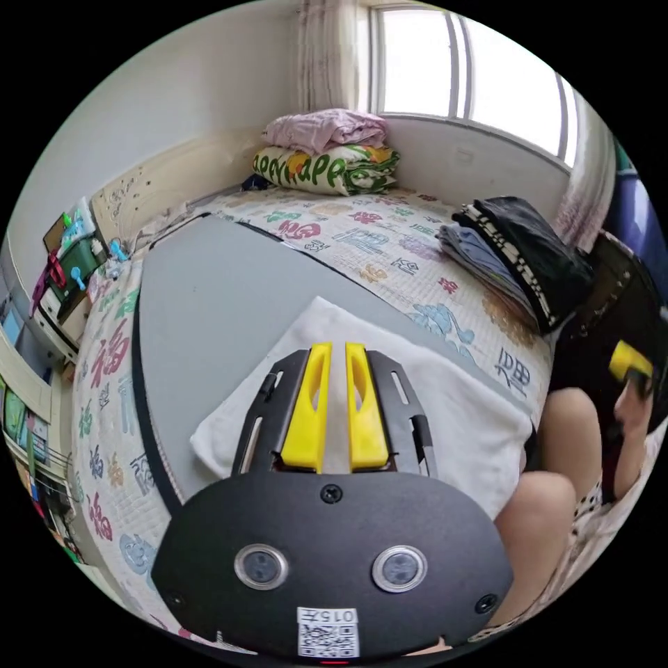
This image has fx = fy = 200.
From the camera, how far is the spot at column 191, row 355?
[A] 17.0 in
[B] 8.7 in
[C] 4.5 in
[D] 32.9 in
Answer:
A
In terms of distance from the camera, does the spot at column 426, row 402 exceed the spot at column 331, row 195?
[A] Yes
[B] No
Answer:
B
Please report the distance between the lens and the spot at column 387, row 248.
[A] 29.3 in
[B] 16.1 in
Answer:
A
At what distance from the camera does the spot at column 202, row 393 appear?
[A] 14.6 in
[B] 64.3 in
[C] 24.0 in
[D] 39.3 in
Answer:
A
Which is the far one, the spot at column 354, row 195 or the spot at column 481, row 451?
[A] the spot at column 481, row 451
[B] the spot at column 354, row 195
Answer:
B
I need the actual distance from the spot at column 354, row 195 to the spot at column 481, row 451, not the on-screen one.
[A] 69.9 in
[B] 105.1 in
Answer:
A
